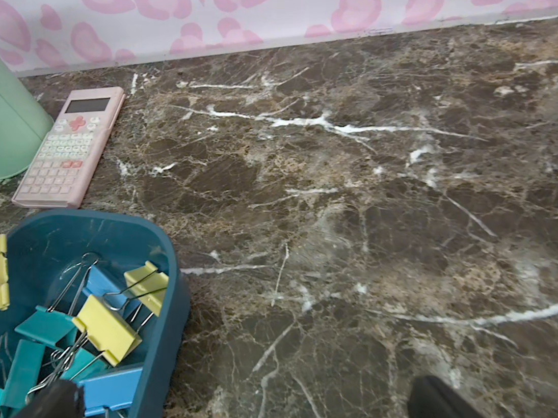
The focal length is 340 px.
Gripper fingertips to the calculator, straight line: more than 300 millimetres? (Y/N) Y
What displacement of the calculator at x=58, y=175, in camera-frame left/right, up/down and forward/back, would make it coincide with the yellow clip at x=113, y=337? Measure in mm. 102 millimetres to the right, 125 millimetres down, 113 millimetres back
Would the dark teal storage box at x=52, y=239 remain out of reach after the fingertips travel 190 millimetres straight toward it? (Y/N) Y
